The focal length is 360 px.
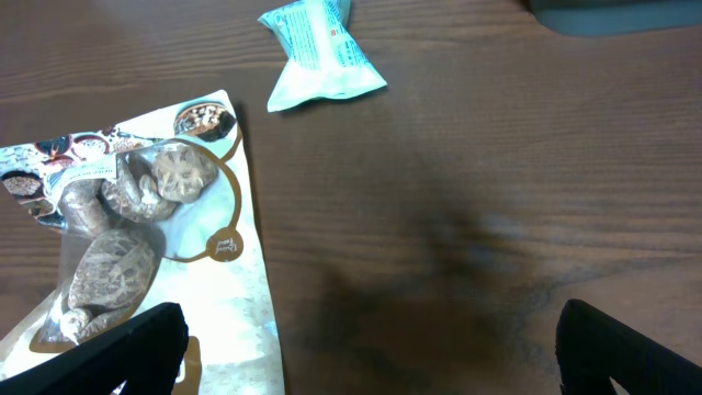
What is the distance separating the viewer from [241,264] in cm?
22.2

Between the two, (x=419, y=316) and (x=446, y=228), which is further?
(x=446, y=228)

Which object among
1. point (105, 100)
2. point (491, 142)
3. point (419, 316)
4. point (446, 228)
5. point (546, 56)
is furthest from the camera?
point (105, 100)

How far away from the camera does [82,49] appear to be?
0.385 metres

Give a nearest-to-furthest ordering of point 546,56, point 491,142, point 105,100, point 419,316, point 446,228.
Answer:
point 419,316, point 446,228, point 491,142, point 546,56, point 105,100

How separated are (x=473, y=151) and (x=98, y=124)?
12.75 inches

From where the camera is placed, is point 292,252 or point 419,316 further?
point 292,252

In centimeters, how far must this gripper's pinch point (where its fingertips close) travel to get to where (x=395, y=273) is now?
11.5

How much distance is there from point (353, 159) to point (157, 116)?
0.145 metres

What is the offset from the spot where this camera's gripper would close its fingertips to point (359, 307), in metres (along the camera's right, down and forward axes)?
(0.004, 0.028, 0.106)

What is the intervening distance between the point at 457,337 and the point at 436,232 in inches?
2.36

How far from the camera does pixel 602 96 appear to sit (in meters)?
0.237

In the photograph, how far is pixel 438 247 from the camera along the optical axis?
0.209 m

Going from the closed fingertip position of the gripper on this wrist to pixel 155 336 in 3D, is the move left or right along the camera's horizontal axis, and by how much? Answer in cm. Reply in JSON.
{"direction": "left", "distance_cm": 4.6}

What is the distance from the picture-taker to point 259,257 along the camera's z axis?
224mm

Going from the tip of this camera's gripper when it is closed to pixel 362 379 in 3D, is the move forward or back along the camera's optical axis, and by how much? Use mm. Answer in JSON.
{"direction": "forward", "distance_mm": 89}

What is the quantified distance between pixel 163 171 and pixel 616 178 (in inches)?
11.19

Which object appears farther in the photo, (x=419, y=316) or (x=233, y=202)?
(x=233, y=202)

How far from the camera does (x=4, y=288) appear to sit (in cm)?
25.2

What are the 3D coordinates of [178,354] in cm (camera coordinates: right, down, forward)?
(-4.5, 4.1, 9.1)

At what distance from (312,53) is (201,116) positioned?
0.309 ft

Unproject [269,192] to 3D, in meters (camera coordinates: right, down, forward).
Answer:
(-0.059, -0.004, 0.250)

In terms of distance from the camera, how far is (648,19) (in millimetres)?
253

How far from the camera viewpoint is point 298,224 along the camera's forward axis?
9.20 inches

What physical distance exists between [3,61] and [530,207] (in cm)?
56.2

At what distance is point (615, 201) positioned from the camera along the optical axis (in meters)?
0.202

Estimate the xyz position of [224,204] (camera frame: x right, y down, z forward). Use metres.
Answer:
(-0.088, 0.004, 0.242)
